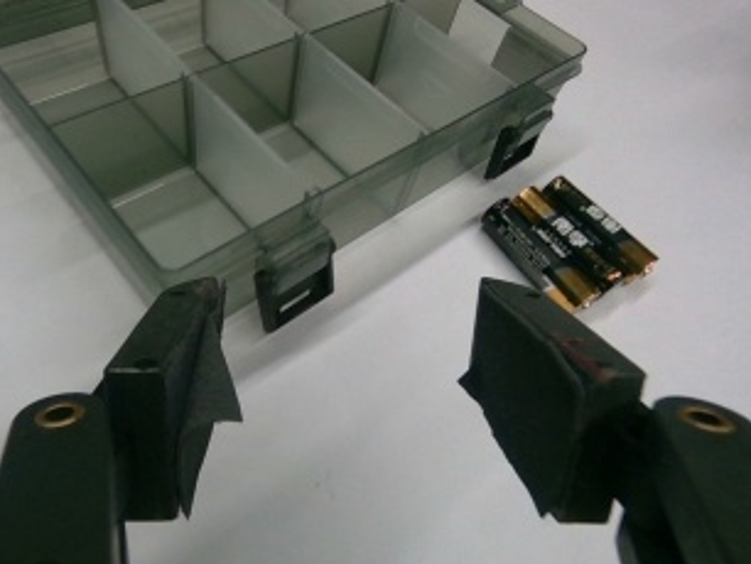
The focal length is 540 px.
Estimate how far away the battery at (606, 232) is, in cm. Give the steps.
Real size ~ 4.9 cm
Edge pixels: (553, 180), (647, 273)
Size in pixels = sqrt((647 - 553)**2 + (273 - 180)**2) = 132 px
Distance from the camera = focal length * real size / size in pixels = 540 * 4.9 / 132 = 20.0 cm
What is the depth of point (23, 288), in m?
0.169
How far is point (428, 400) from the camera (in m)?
0.167
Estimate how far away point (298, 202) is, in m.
0.158
